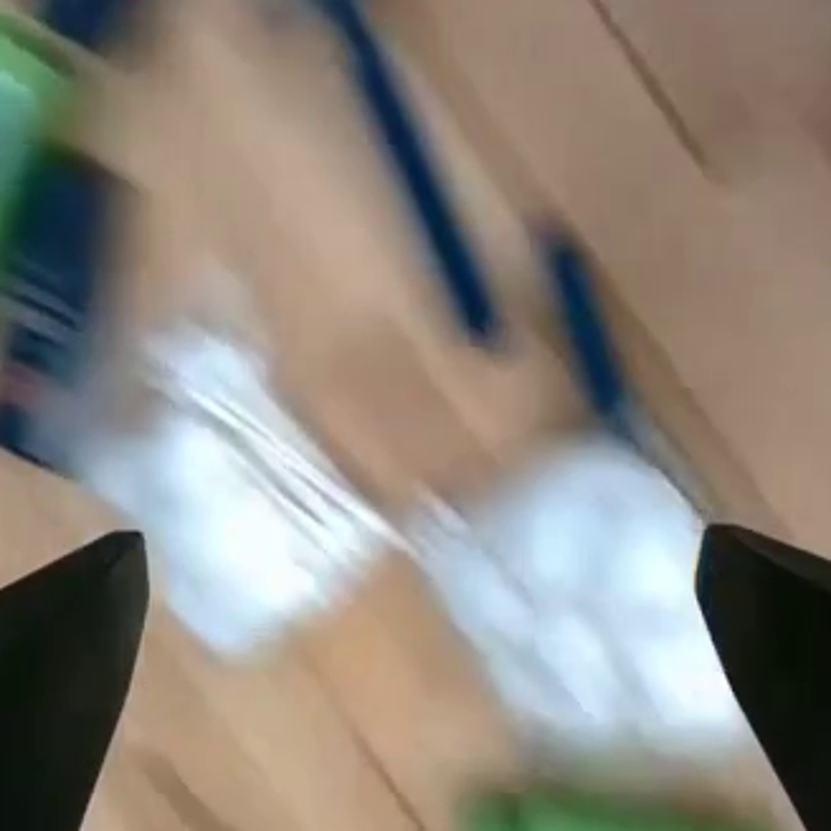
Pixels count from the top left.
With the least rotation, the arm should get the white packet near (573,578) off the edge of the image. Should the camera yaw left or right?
left

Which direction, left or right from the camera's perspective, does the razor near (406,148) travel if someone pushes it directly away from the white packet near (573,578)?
left

